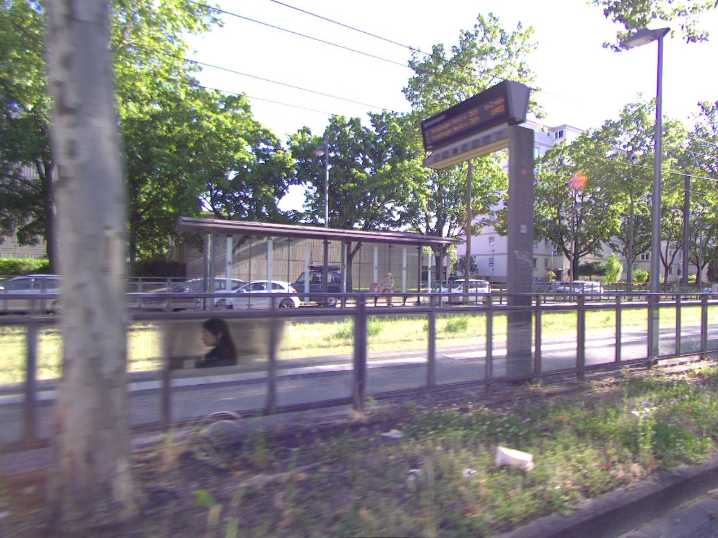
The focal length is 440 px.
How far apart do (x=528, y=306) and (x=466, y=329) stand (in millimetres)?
6145

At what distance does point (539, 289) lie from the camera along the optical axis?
4590 millimetres

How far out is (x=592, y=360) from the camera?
16.4ft

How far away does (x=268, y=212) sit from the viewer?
28.4 meters

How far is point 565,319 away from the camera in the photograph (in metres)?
12.7

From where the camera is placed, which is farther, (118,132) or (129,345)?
(129,345)

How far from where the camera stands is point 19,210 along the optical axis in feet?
110

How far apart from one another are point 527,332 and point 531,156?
205 centimetres

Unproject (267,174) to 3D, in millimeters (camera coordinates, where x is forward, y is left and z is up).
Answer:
(30501, 6118, 6150)

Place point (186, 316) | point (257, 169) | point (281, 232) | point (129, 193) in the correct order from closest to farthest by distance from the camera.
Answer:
1. point (186, 316)
2. point (281, 232)
3. point (257, 169)
4. point (129, 193)

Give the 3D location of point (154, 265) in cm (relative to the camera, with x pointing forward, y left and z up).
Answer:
(3489, 1550, 25)

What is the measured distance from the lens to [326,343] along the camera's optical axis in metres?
8.59

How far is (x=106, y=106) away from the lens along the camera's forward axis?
212cm

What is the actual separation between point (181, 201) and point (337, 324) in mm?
22449

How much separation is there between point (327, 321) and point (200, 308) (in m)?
9.22

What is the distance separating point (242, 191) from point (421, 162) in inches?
953

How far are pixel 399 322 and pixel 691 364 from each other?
7311 millimetres

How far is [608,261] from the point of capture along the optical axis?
5799cm

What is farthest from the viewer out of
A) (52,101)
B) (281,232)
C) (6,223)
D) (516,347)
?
(6,223)

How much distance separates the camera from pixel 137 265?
35.8m

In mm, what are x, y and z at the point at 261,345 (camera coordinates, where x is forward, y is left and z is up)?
(8217, 1770, -1343)

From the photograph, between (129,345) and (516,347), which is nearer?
(516,347)

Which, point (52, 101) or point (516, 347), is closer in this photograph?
point (52, 101)
